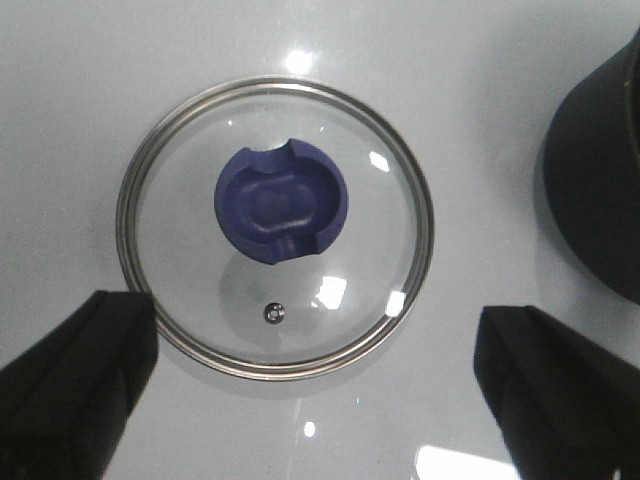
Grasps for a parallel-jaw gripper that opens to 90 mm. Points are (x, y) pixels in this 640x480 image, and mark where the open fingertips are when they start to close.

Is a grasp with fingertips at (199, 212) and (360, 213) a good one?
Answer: Yes

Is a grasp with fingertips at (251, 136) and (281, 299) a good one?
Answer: Yes

